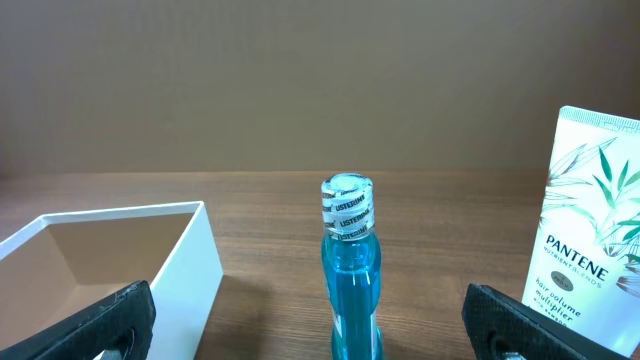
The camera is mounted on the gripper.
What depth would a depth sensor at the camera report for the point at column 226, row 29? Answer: Roughly 0.542 m.
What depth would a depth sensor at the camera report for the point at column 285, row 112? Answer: Roughly 0.593 m.
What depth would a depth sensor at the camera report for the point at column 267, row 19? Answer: Roughly 0.522 m.
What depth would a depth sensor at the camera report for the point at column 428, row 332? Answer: Roughly 0.294 m.
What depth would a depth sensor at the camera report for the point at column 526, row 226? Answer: Roughly 0.421 m.
